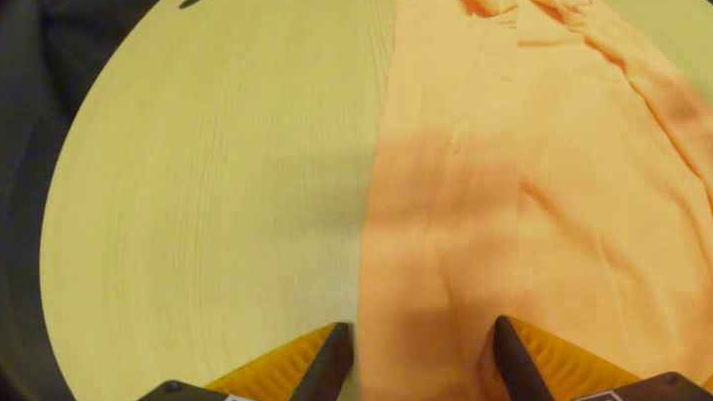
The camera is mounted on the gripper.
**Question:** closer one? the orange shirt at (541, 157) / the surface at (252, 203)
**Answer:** The orange shirt at (541, 157).

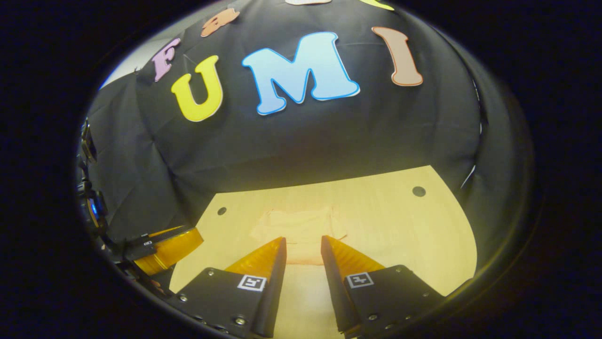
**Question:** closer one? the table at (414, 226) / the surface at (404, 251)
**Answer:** The surface at (404, 251).

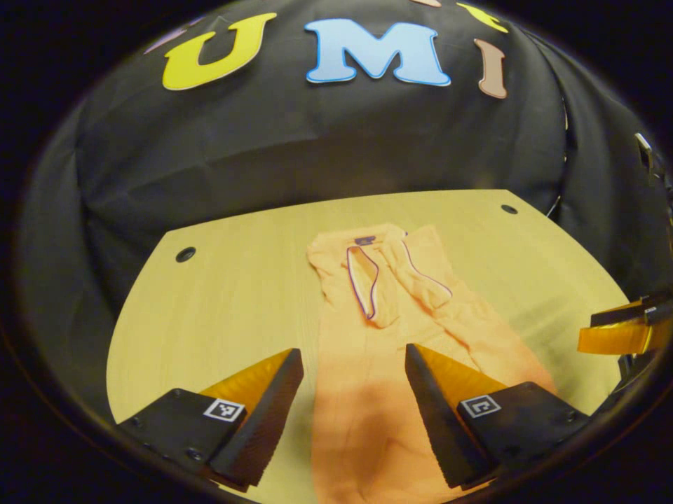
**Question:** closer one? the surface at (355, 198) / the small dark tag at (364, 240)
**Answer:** The small dark tag at (364, 240).

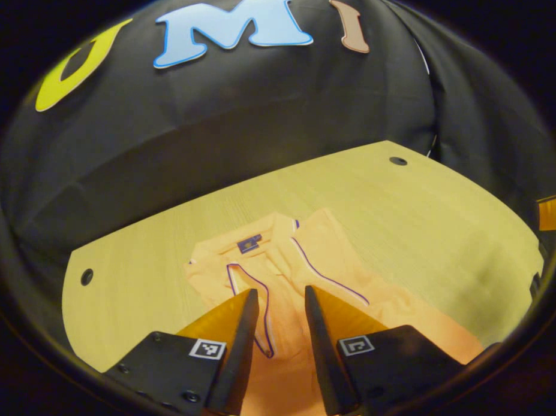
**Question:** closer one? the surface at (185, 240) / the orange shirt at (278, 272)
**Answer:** The orange shirt at (278, 272).

